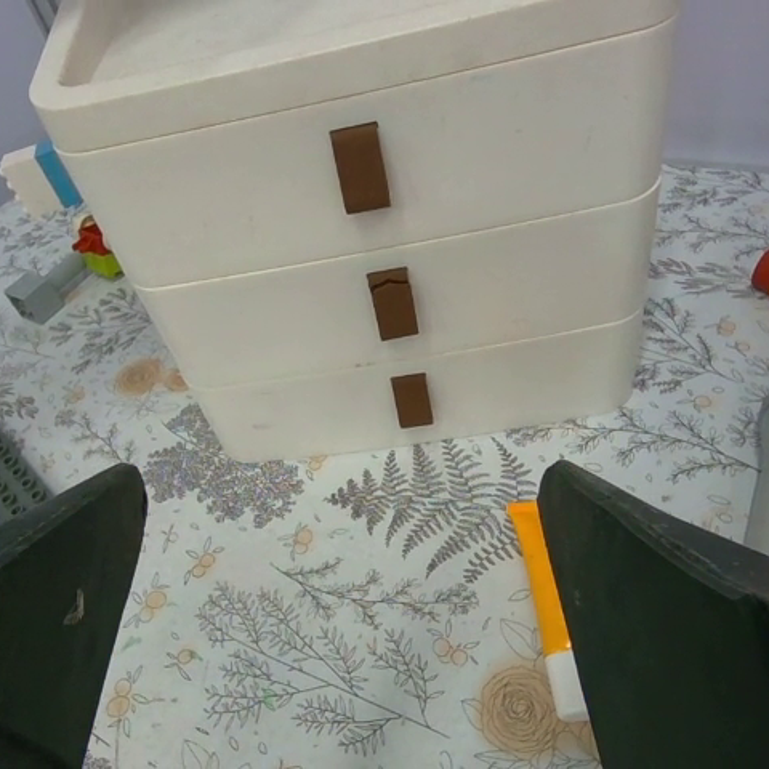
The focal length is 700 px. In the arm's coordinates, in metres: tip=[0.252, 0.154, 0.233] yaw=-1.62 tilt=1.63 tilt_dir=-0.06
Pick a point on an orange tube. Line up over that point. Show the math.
Orange tube: at (539, 598)
Going straight down, the gripper lands: below the picture
Offset right in the picture ≈ 0.049 m
Offset up in the picture ≈ 0.074 m
Picture right, in the arm's axes = (cos(yaw), sin(yaw)) = (cos(-1.62), sin(-1.62)) = (-0.049, -0.999)
Picture up, in the arm's axes = (-sin(yaw), cos(yaw)) = (0.999, -0.049)
Move = offset right × picture right + offset up × picture up = 0.049 × (-0.049, -0.999) + 0.074 × (0.999, -0.049) = (0.072, -0.053) m
Goal = tip + move = (0.252, 0.154) + (0.072, -0.053) = (0.324, 0.101) m
Length of the move = √(0.072² + (-0.053)²) = 0.089 m
Lined up before moving (within 0.02 m)? 0.089 ≥ 0.02, so no
